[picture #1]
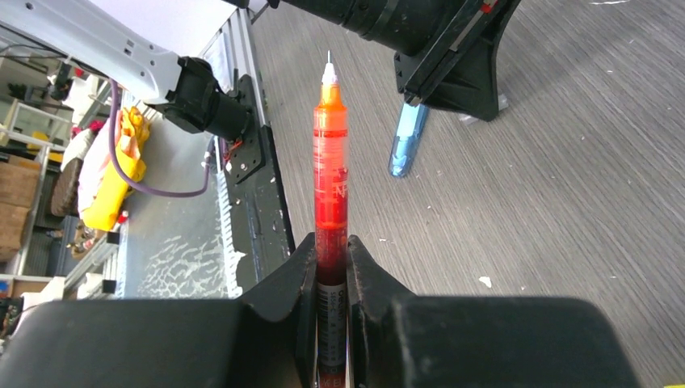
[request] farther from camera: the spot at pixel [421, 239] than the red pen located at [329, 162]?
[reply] yes
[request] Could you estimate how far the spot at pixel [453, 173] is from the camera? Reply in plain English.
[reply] Along the camera's viewing axis, the spot at pixel [453, 173] is 32 cm out.
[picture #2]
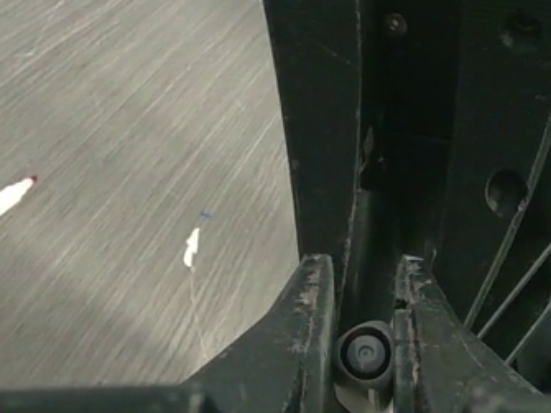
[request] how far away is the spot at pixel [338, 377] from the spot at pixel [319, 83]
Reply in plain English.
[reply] The actual distance between the spot at pixel [319, 83] and the spot at pixel [338, 377] is close to 6 cm.
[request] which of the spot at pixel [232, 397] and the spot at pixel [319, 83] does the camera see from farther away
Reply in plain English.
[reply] Depth comparison of the spot at pixel [232, 397] and the spot at pixel [319, 83]: the farther is the spot at pixel [319, 83].
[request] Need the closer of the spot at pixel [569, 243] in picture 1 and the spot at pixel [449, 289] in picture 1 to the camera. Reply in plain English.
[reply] Between the spot at pixel [569, 243] in picture 1 and the spot at pixel [449, 289] in picture 1, the one closer to the camera is the spot at pixel [569, 243] in picture 1.
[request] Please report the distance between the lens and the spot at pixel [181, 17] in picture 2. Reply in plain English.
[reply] The photo places the spot at pixel [181, 17] in picture 2 at a depth of 53 cm.
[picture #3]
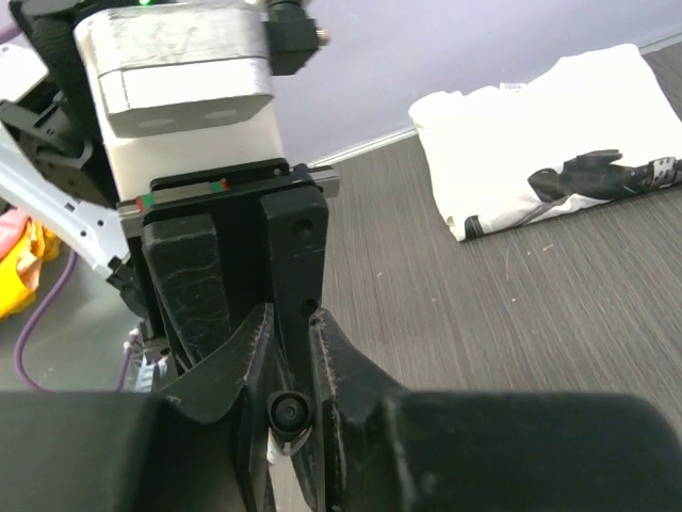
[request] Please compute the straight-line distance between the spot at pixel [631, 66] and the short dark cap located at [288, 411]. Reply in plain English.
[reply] Measured in 3D, the distance from the spot at pixel [631, 66] to the short dark cap located at [288, 411] is 58 cm.
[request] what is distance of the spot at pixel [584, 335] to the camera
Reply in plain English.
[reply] The photo places the spot at pixel [584, 335] at a depth of 40 cm.
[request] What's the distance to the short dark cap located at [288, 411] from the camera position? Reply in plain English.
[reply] Seen from the camera, the short dark cap located at [288, 411] lies at a depth of 11 cm.
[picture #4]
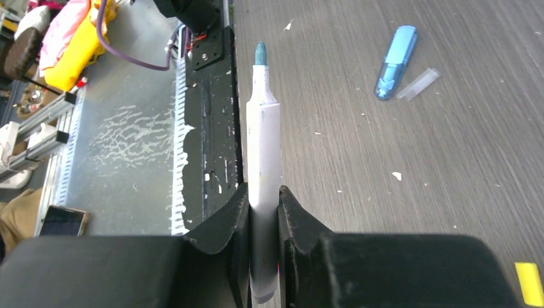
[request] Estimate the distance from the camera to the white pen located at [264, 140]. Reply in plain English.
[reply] Seen from the camera, the white pen located at [264, 140] lies at a depth of 10 cm.
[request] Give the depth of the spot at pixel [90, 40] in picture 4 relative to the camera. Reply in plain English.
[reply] The spot at pixel [90, 40] in picture 4 lies at roughly 68 cm from the camera.
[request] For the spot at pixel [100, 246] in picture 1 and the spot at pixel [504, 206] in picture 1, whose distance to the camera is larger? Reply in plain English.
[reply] Out of the spot at pixel [100, 246] in picture 1 and the spot at pixel [504, 206] in picture 1, the one further from the camera is the spot at pixel [100, 246] in picture 1.
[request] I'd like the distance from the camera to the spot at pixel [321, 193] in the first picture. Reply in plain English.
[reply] The camera is separated from the spot at pixel [321, 193] in the first picture by 10 cm.
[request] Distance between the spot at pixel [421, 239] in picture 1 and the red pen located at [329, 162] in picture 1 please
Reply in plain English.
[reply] The distance of the spot at pixel [421, 239] in picture 1 from the red pen located at [329, 162] in picture 1 is about 25 cm.
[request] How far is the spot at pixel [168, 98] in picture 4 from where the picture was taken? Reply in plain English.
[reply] The camera sees the spot at pixel [168, 98] in picture 4 at a depth of 52 cm.
